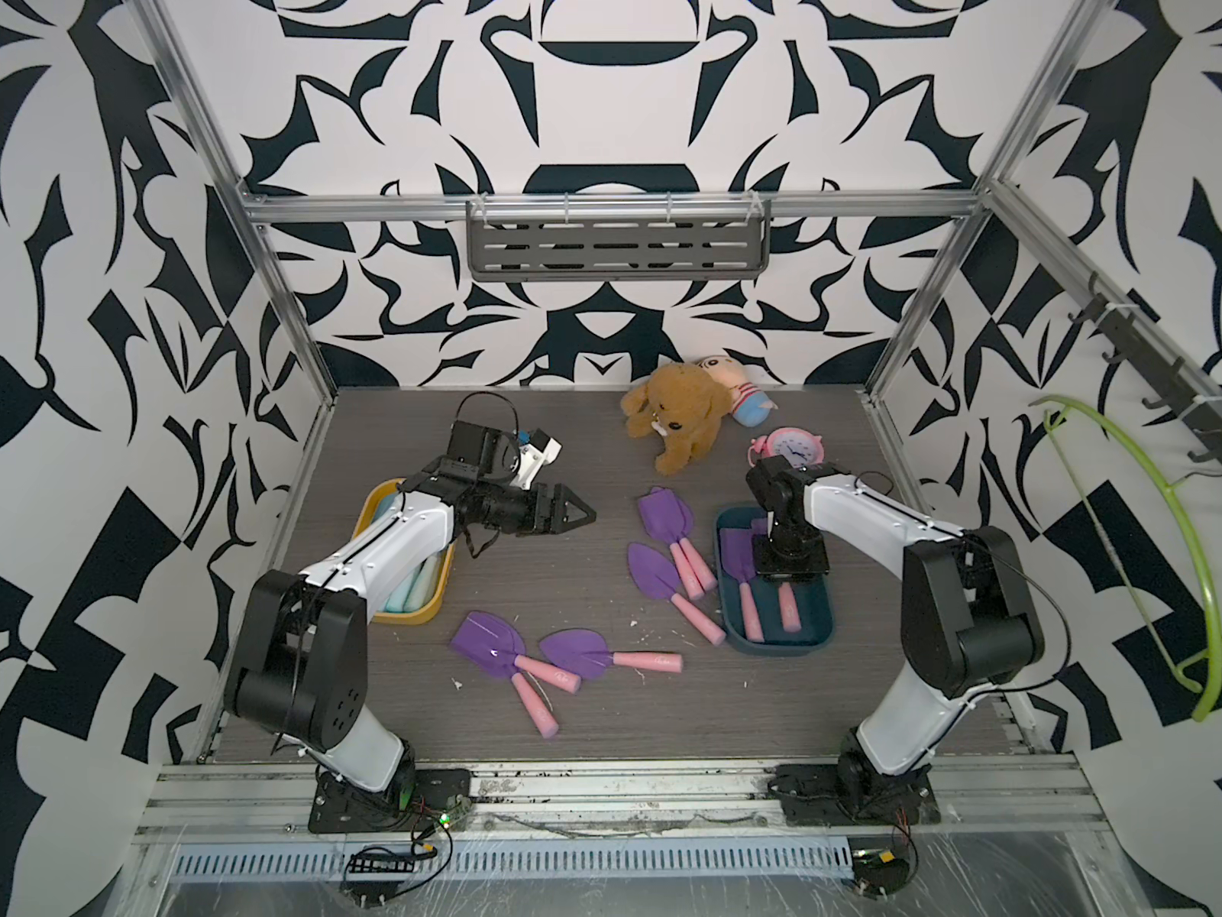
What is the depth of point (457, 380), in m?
1.256
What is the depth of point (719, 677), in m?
0.863
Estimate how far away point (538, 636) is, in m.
0.883
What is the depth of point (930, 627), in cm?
49.7
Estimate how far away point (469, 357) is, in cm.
120.6
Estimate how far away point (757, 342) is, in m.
1.194
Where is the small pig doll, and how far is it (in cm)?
(752, 406), 111.9 cm
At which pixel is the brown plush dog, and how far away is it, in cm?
(683, 406), 97.0 cm
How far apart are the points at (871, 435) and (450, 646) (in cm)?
90.1
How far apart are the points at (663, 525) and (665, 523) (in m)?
0.006
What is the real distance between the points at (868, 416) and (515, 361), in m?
0.751
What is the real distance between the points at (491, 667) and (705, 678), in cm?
31.9
